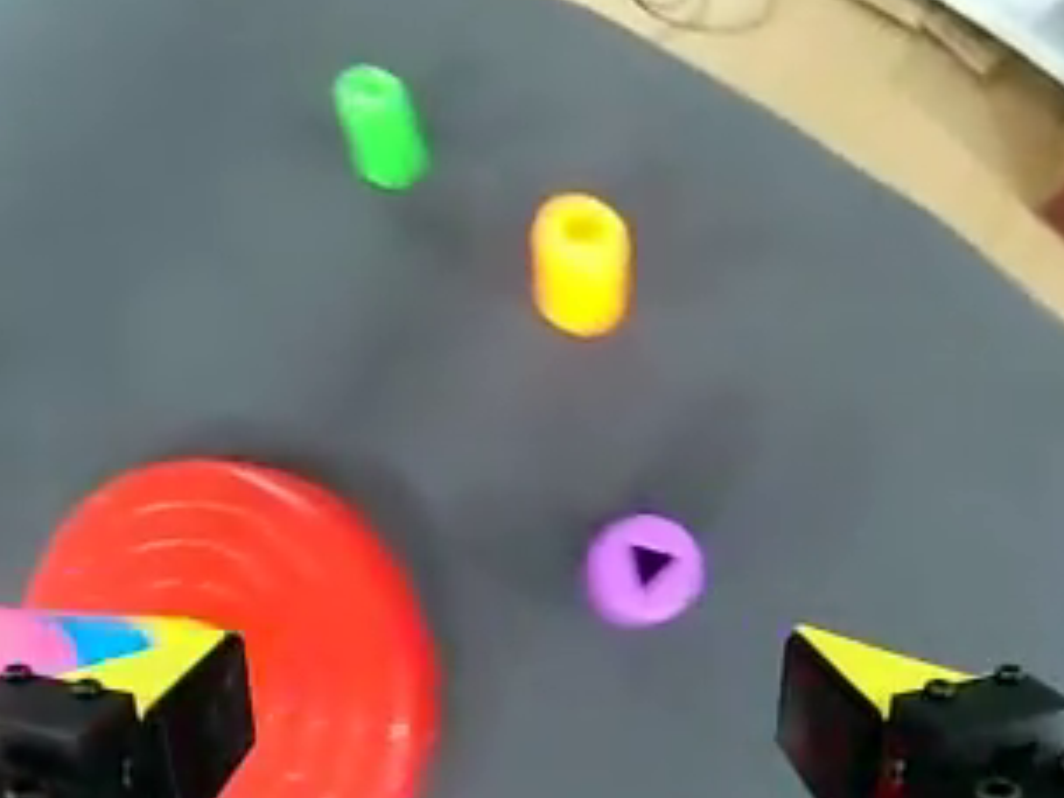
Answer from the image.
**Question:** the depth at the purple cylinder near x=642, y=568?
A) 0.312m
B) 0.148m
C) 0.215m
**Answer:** C) 0.215m

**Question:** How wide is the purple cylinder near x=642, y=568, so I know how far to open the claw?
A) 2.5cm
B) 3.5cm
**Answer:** B) 3.5cm

